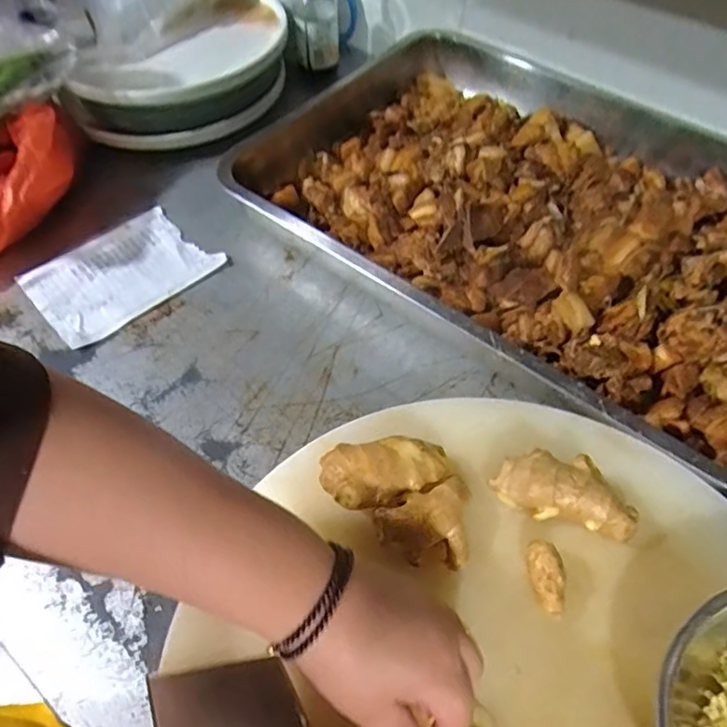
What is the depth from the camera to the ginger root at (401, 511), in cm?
39.9
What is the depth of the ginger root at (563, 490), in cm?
40.1
